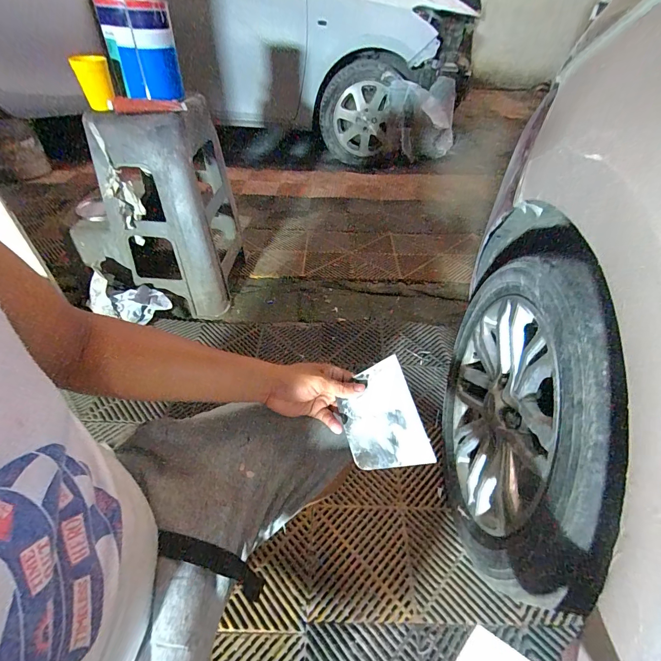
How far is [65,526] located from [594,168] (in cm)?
63.4

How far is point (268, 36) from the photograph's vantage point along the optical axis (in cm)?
188.7

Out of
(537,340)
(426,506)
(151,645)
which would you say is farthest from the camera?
(426,506)

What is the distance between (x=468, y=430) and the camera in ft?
2.429

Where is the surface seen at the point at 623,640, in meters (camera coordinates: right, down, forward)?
(0.246, 0.261, 0.297)

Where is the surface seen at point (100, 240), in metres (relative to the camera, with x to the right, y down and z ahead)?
(-0.674, -0.264, 1.036)

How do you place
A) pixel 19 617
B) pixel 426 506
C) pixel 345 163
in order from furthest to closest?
pixel 345 163, pixel 426 506, pixel 19 617

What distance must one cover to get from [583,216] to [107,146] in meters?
1.012

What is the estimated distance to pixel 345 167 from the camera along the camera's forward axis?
232.1 cm

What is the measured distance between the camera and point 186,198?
0.967 metres

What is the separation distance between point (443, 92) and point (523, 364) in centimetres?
202.1

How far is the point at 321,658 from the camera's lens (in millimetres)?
598

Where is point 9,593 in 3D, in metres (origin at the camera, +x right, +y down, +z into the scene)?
(-0.201, 0.165, 0.221)

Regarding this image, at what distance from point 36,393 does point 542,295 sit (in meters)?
0.577

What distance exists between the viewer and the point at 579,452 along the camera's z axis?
38.4cm

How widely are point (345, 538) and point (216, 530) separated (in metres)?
0.401

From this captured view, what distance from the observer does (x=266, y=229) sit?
5.436ft

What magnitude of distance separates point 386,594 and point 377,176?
1.946m

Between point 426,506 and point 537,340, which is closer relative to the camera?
point 537,340

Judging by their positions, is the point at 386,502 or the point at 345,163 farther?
the point at 345,163

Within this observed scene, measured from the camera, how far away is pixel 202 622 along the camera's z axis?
369 millimetres

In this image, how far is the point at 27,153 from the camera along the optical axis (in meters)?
1.816

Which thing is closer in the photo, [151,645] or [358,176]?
[151,645]
